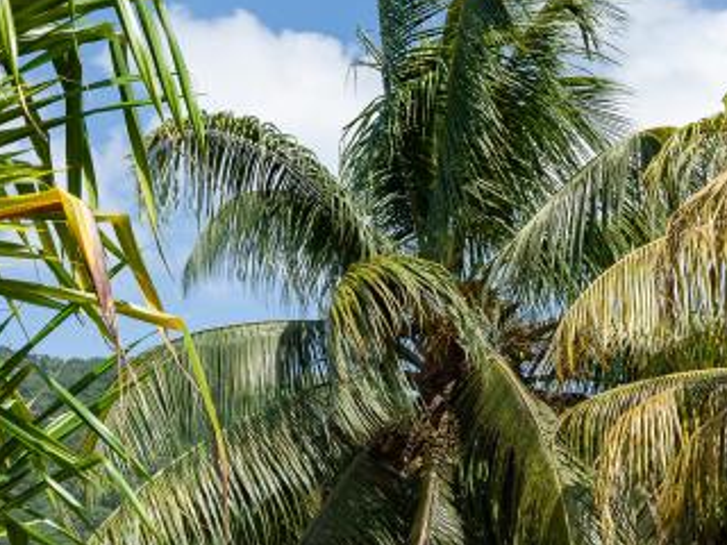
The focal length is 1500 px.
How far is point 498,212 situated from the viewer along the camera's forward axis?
1676 centimetres

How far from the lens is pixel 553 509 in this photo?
499 inches

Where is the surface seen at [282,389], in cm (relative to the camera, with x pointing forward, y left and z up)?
(1536, 82, -121)

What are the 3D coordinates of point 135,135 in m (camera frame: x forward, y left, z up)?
(2.85, 0.42, 0.25)

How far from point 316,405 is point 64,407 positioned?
1231 cm

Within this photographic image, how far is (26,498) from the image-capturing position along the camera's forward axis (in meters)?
3.17

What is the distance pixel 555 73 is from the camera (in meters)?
16.9

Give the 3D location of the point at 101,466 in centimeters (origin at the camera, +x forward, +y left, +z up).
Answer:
(312, 55, -41)

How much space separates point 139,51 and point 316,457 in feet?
41.8

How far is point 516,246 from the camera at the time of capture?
15679 mm

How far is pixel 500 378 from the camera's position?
549 inches

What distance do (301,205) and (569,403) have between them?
361 centimetres

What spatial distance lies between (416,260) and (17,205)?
12.0 meters

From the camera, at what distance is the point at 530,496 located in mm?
13115

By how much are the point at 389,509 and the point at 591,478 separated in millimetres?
2983

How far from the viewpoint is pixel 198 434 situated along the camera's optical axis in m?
14.6

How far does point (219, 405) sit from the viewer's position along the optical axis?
49.0 feet
